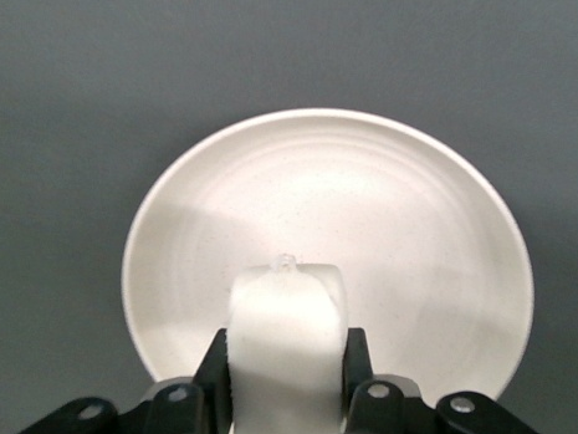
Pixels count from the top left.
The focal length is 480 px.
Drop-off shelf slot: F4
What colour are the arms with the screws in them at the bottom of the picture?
They are black.
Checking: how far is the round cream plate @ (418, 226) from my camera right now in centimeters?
24.0
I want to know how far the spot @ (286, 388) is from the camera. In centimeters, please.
14.2
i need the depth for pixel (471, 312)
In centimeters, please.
25.1
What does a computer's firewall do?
It monitors network traffic and blocks connections that its rules don't allow.
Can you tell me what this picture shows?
A round off-white plate sits on a plain grey surface, with a pale, rounded piece and black gripper parts in front of it.
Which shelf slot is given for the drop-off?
The drop-off shelf slot is F4.
